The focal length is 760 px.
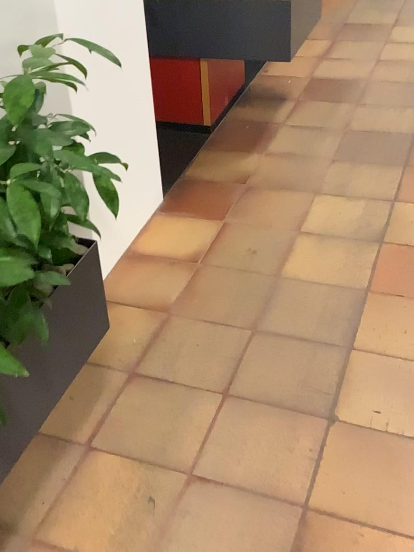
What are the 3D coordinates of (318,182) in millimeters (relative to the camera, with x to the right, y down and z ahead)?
(391, -327, 2674)

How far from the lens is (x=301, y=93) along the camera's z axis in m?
3.28

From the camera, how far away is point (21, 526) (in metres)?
1.58

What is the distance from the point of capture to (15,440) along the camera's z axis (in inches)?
52.6

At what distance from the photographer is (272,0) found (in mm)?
2715

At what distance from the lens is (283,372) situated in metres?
1.92

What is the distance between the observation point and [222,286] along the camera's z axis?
222 cm

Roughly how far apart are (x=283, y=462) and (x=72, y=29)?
1169mm

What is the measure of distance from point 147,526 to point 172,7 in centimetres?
195

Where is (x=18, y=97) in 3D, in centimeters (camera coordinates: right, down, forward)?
(-28, -26, 108)

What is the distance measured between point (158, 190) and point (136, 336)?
744 millimetres

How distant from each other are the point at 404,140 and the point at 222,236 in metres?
0.93

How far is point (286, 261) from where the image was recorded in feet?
7.55

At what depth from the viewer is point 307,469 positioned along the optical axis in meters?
1.67

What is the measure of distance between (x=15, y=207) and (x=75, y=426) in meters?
0.91

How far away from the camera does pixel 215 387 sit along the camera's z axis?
1.89 m

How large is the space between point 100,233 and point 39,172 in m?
1.08

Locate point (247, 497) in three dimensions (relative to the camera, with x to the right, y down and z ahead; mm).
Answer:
(82, 459, 1616)
